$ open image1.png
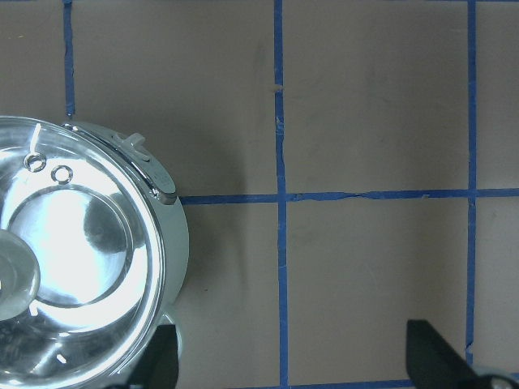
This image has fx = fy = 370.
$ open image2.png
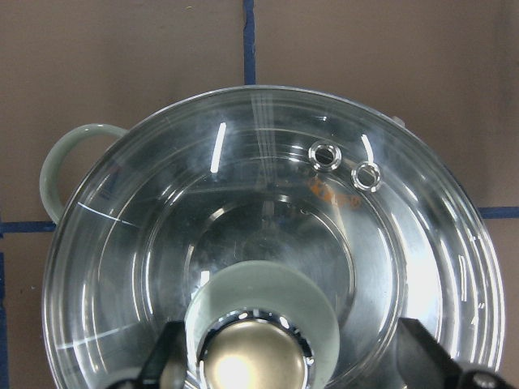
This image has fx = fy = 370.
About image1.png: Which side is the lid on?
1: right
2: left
2
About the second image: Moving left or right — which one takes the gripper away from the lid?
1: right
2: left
2
